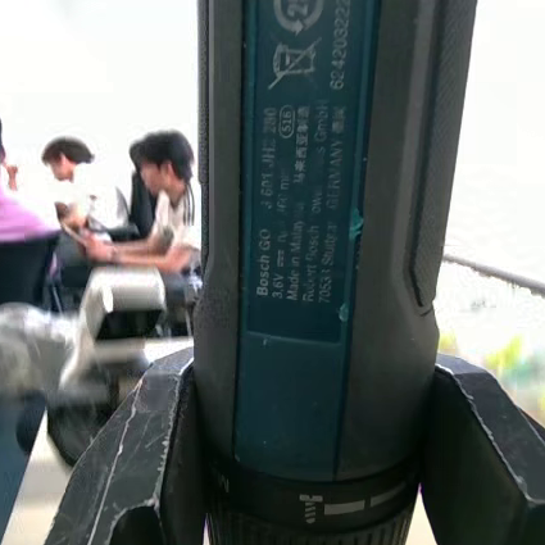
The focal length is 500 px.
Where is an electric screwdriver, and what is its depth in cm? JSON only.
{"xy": [326, 192], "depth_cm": 5.9}
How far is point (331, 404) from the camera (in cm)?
6.7
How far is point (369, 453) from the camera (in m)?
0.071
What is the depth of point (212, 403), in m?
0.074
